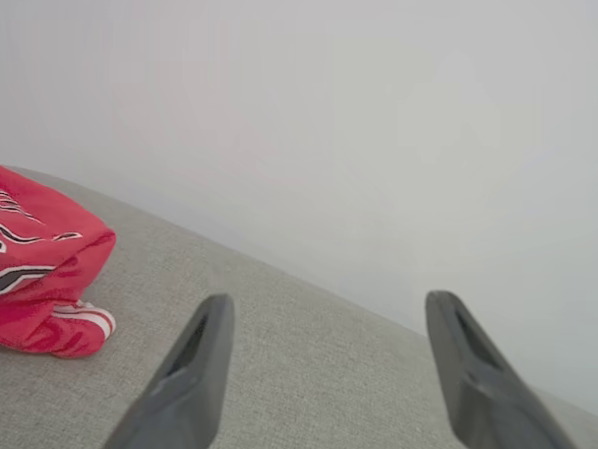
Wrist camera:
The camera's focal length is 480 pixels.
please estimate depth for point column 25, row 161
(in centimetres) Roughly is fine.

Point column 25, row 161 appears at a camera distance of 63 centimeters.

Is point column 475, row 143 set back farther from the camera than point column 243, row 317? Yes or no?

Yes.

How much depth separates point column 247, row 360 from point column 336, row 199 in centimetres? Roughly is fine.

In this image, point column 336, row 199 is behind point column 247, row 360 by roughly 28 centimeters.

